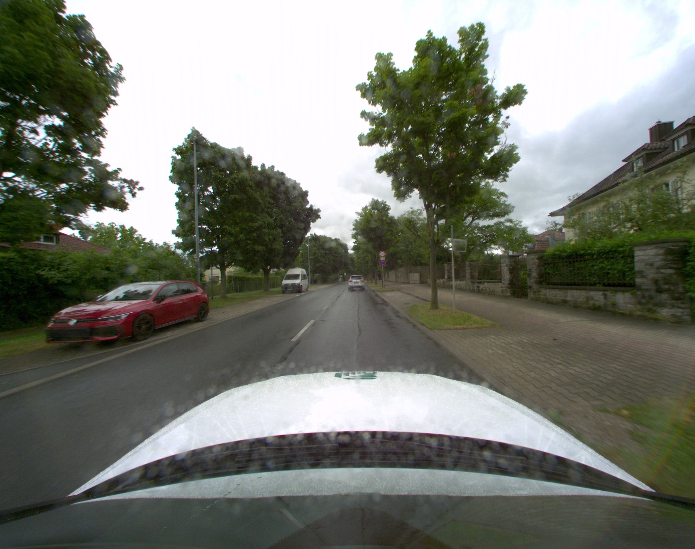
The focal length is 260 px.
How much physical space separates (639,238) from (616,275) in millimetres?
1157

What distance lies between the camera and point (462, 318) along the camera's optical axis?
7.78m

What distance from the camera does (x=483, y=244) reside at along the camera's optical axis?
83.4ft

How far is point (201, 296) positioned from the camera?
9.03m

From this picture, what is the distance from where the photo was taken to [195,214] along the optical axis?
43.4 feet

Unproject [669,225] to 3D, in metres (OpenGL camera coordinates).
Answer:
(8.85, 1.30, -7.26)

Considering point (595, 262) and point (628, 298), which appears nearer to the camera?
point (628, 298)

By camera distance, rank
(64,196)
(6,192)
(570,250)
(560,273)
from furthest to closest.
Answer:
1. (560,273)
2. (570,250)
3. (64,196)
4. (6,192)

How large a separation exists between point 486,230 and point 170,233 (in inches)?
995

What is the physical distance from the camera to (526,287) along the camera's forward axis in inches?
482

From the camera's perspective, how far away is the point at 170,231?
17923 mm

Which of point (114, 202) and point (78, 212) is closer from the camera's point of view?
point (78, 212)

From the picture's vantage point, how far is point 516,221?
80.5 ft

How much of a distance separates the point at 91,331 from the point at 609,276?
1371 centimetres

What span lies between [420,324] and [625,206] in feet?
23.9

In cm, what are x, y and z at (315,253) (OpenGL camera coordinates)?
(-722, 378, -5089)

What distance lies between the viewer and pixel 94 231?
716 cm

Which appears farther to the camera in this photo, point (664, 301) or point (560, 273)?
point (560, 273)

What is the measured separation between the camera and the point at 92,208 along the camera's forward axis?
7335 millimetres

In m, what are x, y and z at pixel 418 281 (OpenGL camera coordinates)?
(8.84, -1.08, -34.55)

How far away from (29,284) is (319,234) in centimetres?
4458

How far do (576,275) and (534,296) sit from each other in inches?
80.4

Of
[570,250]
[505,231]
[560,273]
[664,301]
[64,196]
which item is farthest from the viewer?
[505,231]
